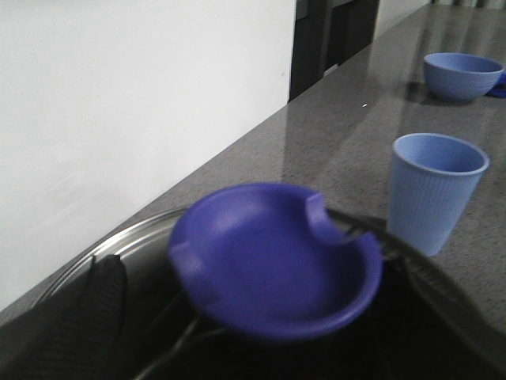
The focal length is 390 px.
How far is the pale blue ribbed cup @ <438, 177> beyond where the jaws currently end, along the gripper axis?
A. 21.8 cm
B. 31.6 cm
A. 21.8 cm
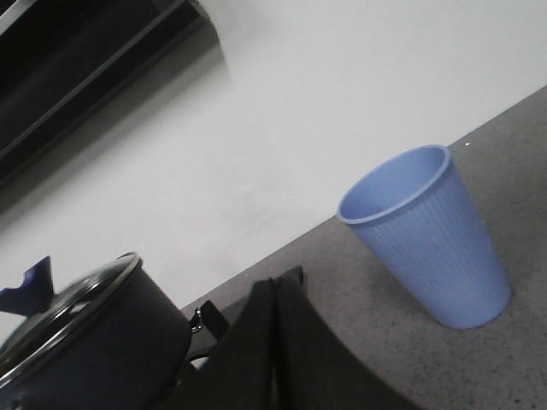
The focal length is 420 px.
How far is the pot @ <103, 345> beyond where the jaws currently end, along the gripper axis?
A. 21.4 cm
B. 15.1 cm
B. 15.1 cm
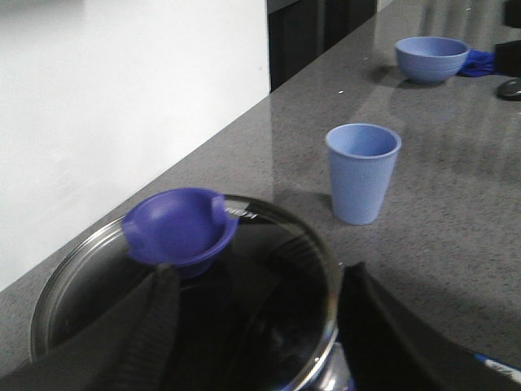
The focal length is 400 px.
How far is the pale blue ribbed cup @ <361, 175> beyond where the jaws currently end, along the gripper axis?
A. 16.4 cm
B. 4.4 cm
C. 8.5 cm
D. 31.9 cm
D. 31.9 cm
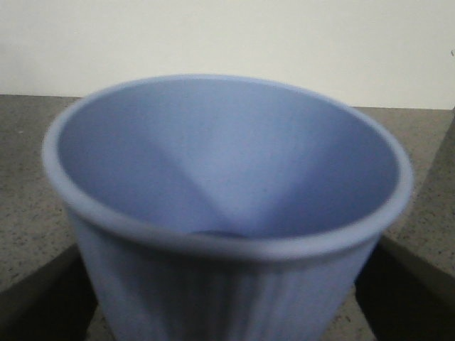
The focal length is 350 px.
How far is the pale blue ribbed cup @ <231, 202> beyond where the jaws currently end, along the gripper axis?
1.6 cm
